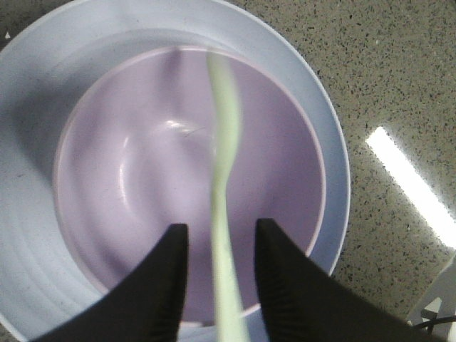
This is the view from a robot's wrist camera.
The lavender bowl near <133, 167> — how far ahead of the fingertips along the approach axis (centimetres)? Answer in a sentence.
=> Only counting the approach direction, the lavender bowl near <133, 167> is forward of the fingertip plane by 9.2 cm.
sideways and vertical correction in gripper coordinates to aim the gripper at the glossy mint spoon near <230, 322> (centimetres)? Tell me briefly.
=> Move the gripper 0.5 cm right and 5.4 cm down.
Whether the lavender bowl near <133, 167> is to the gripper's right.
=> no
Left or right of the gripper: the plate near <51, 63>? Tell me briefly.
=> Measured against the claw, the plate near <51, 63> lies left.
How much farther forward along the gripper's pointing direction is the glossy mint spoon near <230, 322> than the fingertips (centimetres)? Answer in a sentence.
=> The approach-axis offset between the TCP and the glossy mint spoon near <230, 322> is 1.9 cm.
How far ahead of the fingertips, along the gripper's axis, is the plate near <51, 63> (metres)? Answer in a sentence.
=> The approach-axis offset between the TCP and the plate near <51, 63> is 0.099 m.
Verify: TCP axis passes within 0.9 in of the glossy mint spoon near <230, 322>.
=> no
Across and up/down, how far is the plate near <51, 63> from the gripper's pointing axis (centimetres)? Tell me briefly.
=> It's 9.0 cm left and 4.7 cm up.
